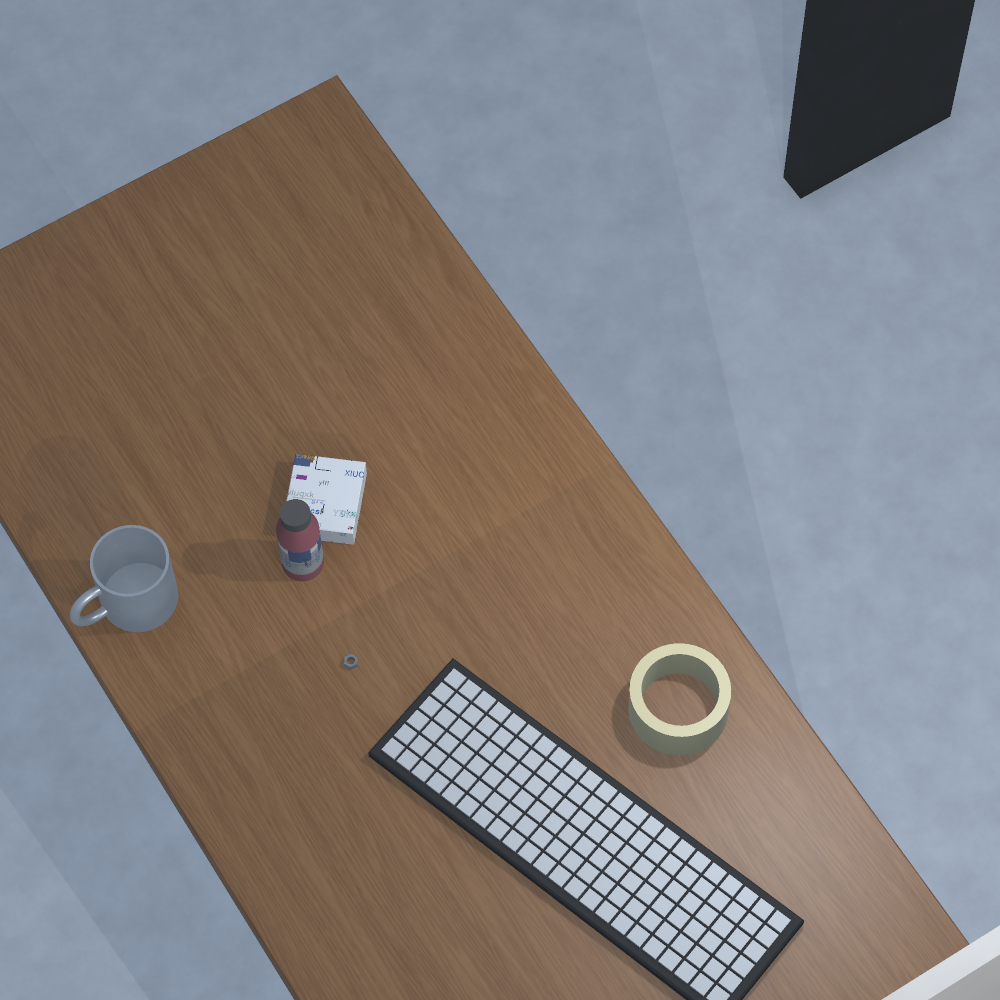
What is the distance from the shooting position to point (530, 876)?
2.922 metres

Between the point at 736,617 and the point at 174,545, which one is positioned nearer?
the point at 174,545

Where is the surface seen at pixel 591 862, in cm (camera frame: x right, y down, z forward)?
(8.8, 34.8, 292.5)

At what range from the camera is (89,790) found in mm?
3974

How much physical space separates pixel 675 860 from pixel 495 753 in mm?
205

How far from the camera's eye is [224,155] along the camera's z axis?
3312mm

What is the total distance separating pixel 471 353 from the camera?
3.197 metres

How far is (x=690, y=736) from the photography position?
116.06 inches

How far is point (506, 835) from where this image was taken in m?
2.939

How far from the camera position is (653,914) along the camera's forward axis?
2.898 metres

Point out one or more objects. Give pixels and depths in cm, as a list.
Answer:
- bottle [299,541]: 300.5 cm

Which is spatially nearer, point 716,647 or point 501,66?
point 716,647

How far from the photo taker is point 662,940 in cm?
288.8

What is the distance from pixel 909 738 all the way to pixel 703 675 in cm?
105.0

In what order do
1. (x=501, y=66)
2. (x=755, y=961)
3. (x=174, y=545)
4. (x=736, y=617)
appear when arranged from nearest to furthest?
(x=755, y=961)
(x=174, y=545)
(x=736, y=617)
(x=501, y=66)

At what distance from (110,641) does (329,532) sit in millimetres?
245

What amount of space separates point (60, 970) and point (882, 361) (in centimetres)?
140.1

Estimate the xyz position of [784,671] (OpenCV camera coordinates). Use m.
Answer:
(0.377, 0.227, 4.040)
